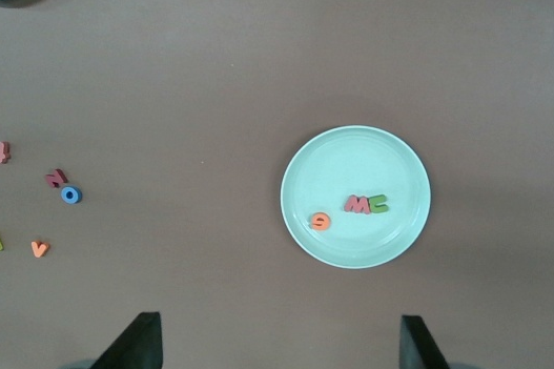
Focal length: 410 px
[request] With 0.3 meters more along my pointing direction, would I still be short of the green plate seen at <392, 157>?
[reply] Yep.
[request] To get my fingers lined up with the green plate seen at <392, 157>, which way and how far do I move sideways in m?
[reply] Right 0.122 meters.
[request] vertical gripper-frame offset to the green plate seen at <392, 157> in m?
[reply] Up 0.041 meters.
